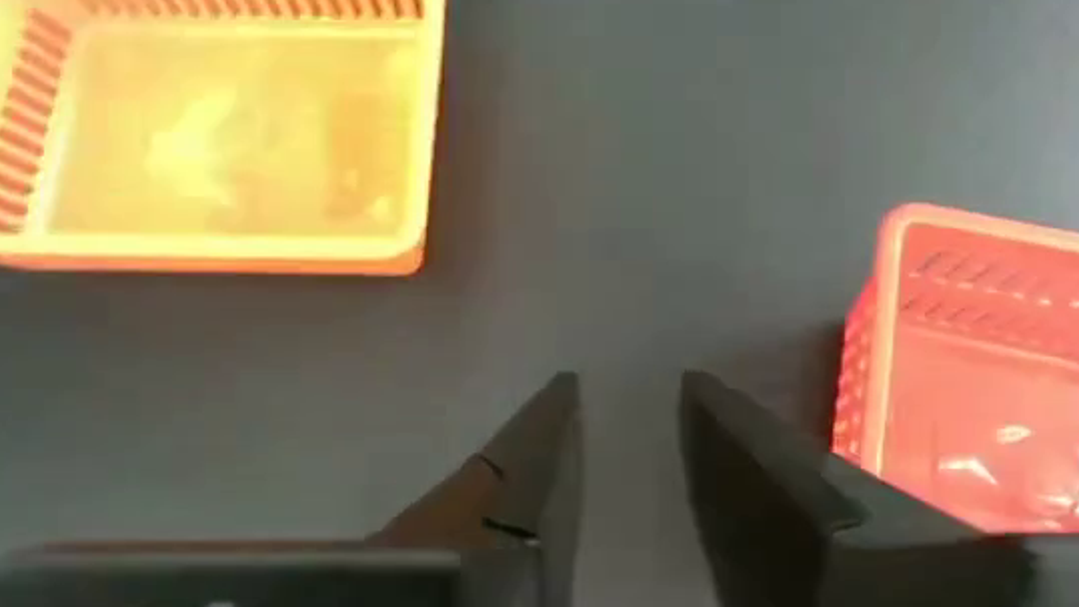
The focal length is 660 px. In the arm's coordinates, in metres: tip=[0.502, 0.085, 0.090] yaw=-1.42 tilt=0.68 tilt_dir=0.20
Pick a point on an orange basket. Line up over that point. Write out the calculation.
Orange basket: at (195, 77)
Going straight down, the gripper lands at: (637, 456)
Gap right in the picture ≈ -0.147 m
Gap up in the picture ≈ 0.124 m
Picture right, in the arm's axes = (cos(yaw), sin(yaw)) = (cos(-1.42), sin(-1.42)) = (0.150, -0.989)
Picture up, in the arm's axes = (-sin(yaw), cos(yaw)) = (0.989, 0.150)
Move = gap right × picture right + gap up × picture up = -0.147 × (0.150, -0.989) + 0.124 × (0.989, 0.150) = (0.101, 0.164) m
New position = tip + move = (0.502, 0.085) + (0.101, 0.164) = (0.603, 0.249) m
Length of the move = √(0.101² + 0.164²) = 0.193 m
Lined up to begin with (within 0.02 m)? 0.193 ≥ 0.02, so no
